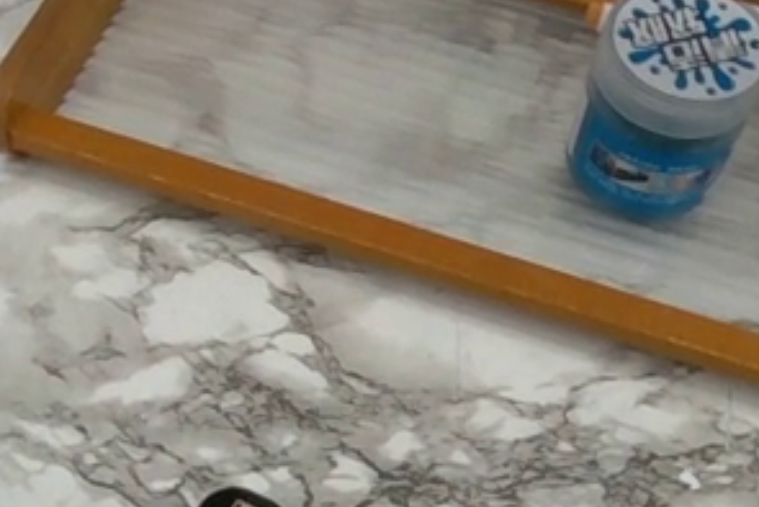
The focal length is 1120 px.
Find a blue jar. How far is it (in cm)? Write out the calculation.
Pixel: (683, 57)
Edges: (591, 80), (741, 126)
Span in the image = √((741 - 591)² + (126 - 80)²) = 157 px
Actual span ≈ 5.8 cm
Depth = focal length × actual span / span in the image = 1120 × 5.8 / 157 = 41.4 cm
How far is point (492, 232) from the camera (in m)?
0.474
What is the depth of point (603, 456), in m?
0.433
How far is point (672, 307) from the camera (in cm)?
43.9
